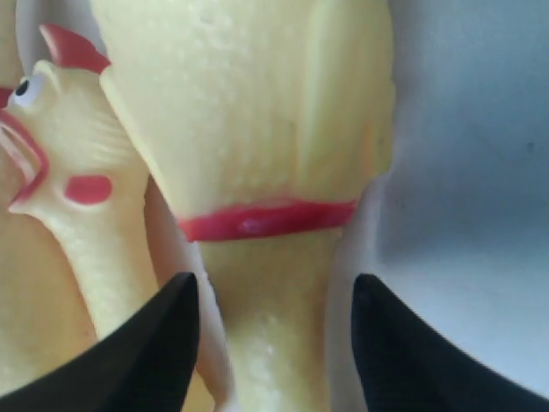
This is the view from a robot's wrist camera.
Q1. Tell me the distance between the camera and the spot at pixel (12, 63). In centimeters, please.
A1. 18 cm

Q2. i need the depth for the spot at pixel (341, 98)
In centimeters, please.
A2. 10 cm

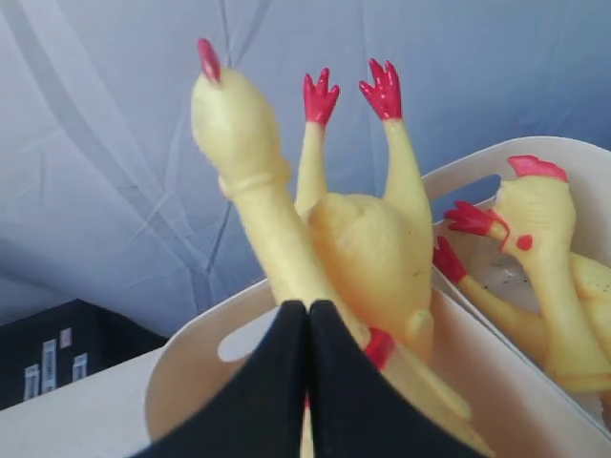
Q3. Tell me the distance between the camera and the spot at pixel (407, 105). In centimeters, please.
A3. 54 cm

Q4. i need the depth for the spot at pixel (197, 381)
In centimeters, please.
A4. 30 cm

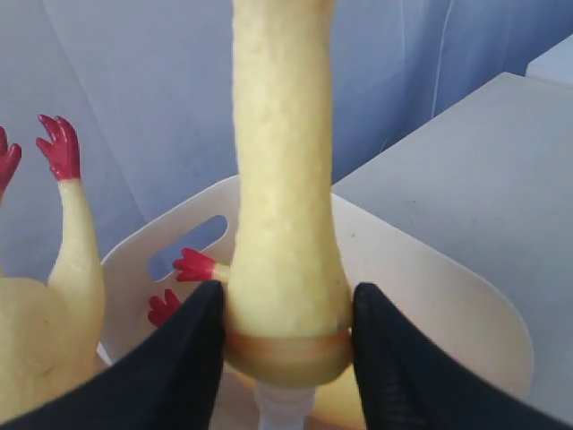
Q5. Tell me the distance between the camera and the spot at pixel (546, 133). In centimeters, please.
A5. 60 cm

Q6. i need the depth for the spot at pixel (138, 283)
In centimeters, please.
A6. 33 cm

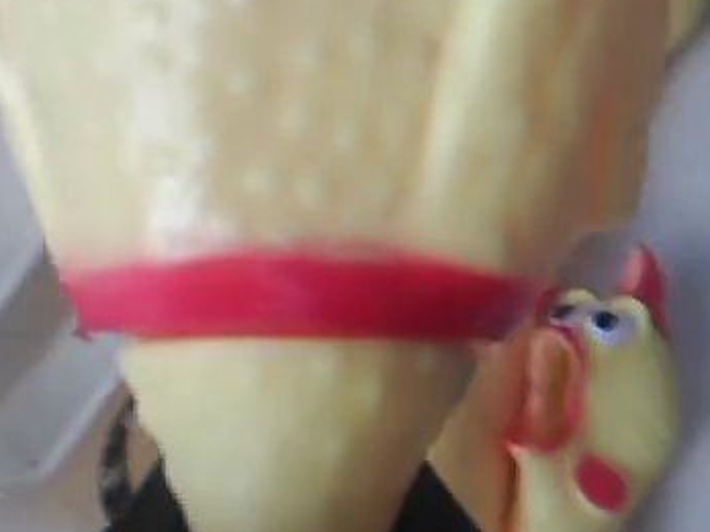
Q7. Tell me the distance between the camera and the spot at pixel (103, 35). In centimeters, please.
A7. 8 cm

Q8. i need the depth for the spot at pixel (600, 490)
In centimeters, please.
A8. 27 cm

